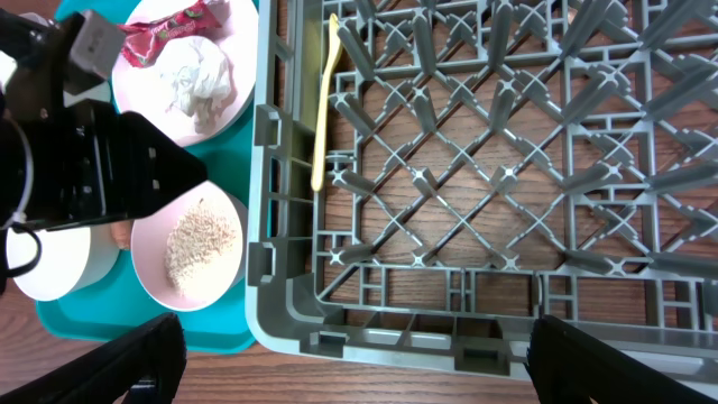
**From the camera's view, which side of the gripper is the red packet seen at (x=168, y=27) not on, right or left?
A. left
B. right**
B. right

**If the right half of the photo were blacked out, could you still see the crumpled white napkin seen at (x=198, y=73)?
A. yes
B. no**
A. yes

